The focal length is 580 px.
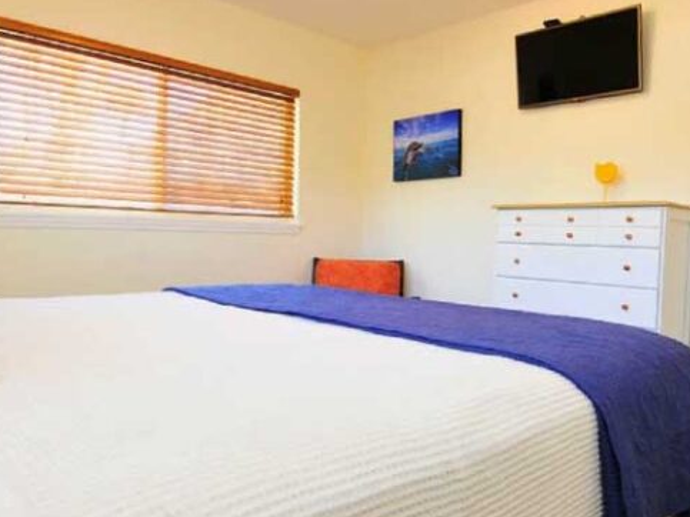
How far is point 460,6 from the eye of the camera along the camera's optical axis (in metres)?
3.56

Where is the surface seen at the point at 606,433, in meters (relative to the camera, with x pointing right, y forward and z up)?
(0.46, 1.02, -0.31)

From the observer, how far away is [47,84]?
2947 millimetres

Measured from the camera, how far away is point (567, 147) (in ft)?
10.9

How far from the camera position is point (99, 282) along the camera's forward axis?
10.2 feet

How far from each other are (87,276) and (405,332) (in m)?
2.25

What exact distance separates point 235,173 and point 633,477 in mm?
3089

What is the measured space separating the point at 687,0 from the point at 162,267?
308 cm

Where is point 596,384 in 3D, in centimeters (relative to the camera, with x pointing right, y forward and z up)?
(46, 107, -23)

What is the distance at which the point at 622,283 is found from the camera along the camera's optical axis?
2.68 meters

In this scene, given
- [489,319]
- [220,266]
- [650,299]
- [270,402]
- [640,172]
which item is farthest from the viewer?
[220,266]

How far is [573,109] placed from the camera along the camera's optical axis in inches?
131

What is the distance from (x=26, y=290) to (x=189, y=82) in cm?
151

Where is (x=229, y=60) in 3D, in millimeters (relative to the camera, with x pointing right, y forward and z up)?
(-720, 3626, 1228)

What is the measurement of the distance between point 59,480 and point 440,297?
3.53 m

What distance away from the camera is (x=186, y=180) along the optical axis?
3474 mm

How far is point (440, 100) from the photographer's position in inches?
155

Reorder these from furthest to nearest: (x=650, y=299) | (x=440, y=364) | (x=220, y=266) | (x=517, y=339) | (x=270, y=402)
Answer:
(x=220, y=266) → (x=650, y=299) → (x=517, y=339) → (x=440, y=364) → (x=270, y=402)

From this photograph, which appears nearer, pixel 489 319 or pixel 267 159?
pixel 489 319

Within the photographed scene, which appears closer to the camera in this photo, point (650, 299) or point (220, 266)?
point (650, 299)

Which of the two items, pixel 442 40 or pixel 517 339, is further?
pixel 442 40

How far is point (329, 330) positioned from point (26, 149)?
2216 millimetres

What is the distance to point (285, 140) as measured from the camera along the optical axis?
13.1 feet
